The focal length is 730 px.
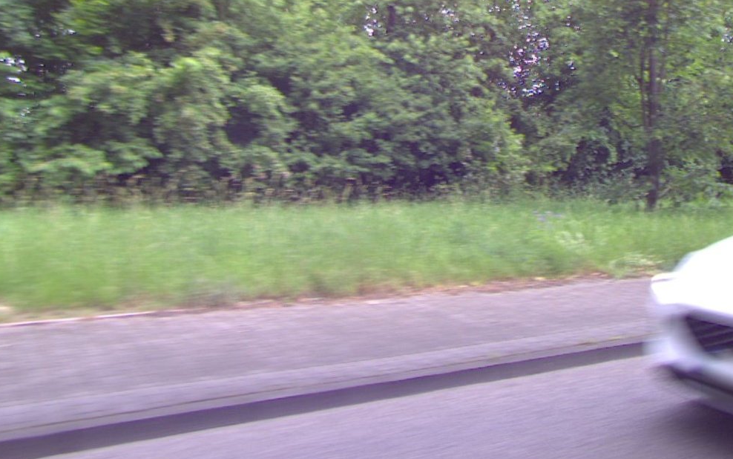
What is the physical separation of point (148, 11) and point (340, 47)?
4072mm

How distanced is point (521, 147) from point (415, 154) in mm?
4427

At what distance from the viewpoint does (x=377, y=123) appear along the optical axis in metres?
17.8

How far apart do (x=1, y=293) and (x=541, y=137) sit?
1688 centimetres

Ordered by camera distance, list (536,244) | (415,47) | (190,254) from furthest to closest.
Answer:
(415,47) → (536,244) → (190,254)

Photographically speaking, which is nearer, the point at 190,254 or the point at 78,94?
the point at 190,254

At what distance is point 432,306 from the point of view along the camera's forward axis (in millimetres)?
7485

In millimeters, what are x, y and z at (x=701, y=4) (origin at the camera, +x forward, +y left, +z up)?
(14623, -6884, 4421)

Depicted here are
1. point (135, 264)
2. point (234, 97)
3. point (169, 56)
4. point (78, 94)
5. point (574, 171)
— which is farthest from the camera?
point (574, 171)

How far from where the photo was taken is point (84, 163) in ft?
40.2

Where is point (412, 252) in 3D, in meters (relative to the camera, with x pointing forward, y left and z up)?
(9.53, -0.60, -0.28)

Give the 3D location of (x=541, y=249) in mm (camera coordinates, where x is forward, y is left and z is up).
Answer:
(10110, -2421, -266)

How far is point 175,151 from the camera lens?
13.6 m

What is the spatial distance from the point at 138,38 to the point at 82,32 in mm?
1821

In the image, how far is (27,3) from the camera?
1342cm

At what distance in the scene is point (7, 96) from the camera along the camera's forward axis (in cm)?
1308

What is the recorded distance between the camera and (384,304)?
24.9 feet

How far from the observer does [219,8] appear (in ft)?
53.4

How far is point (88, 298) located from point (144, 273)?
25.2 inches

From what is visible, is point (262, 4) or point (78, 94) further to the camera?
point (262, 4)

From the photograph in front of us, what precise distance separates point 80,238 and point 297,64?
7.45 m

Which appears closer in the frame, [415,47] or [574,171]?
[415,47]

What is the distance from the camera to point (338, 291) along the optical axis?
8.20 m
